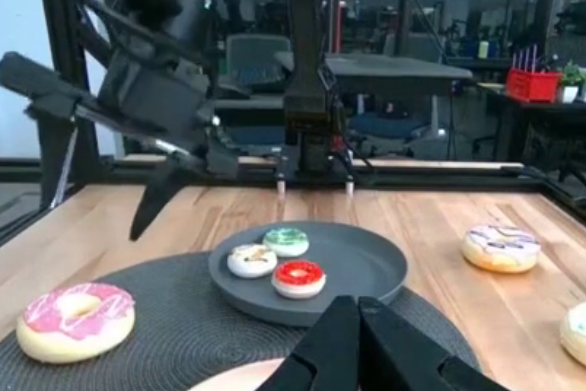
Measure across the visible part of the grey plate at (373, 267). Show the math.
Physical span ≈ 18.9 cm
Edge pixels: (209, 274), (407, 274)
Apparent span = 407 - 209 = 198 px
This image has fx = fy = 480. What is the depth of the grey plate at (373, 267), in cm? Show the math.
Distance from the camera = focal length * physical span / apparent span = 480 * 18.9 / 198 = 45.8 cm
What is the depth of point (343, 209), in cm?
67.2
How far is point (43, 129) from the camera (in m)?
0.33
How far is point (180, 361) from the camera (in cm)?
35.6
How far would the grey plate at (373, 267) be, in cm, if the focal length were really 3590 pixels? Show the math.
Distance from the camera = focal length * physical span / apparent span = 3590 * 18.9 / 198 = 342.7 cm
